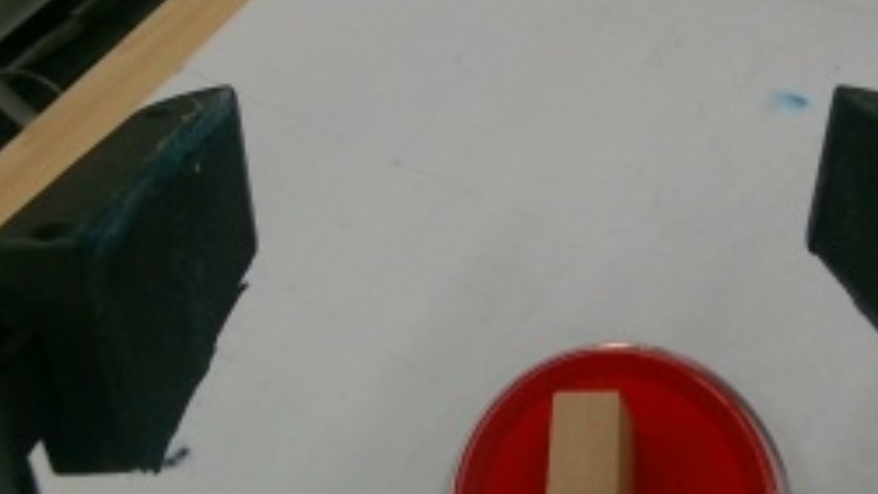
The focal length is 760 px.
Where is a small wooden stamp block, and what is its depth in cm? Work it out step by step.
Location: (585, 485)
Edge pixels: (547, 485), (631, 485)
Span in pixels = 631 − 547 = 84 px
True span ≈ 1.8 cm
Depth = focal length × true span / span in pixels = 760 × 1.8 / 84 = 16.3 cm
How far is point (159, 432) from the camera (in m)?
0.079
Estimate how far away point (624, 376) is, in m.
0.190
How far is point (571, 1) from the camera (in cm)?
30.4
